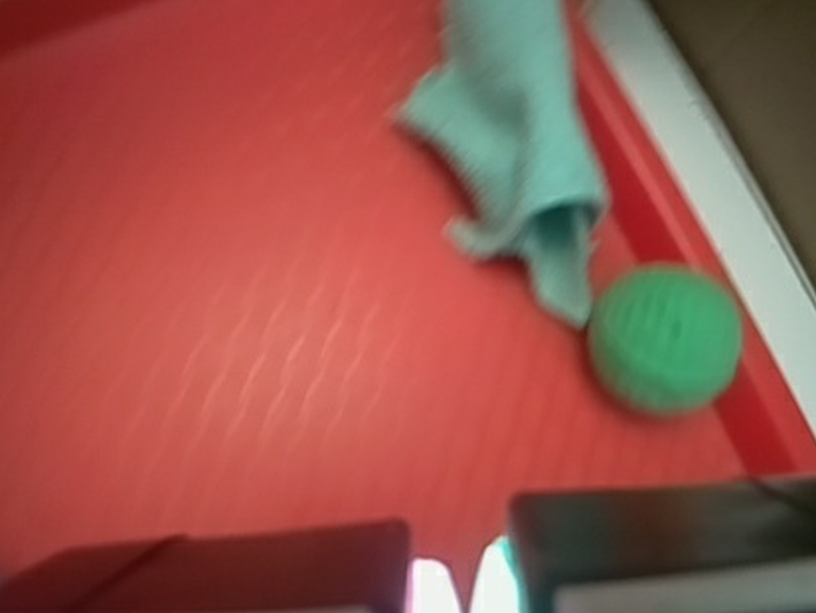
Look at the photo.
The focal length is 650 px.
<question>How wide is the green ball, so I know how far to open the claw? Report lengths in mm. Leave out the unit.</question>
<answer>41</answer>
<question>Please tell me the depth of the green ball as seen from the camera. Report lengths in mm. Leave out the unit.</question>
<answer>171</answer>
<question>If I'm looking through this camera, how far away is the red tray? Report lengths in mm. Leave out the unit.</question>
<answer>178</answer>
